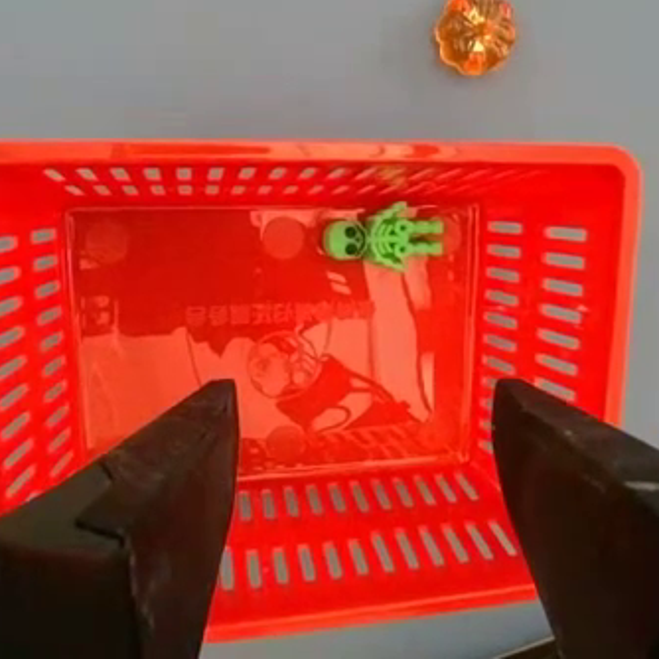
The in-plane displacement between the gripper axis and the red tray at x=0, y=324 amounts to 7.9 cm left and 0.2 cm up.
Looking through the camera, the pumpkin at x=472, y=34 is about 18.7 cm away.
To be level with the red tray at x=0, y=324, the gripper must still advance 3.4 cm.
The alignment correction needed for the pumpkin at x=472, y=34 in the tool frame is 3.6 cm right and 6.4 cm up.
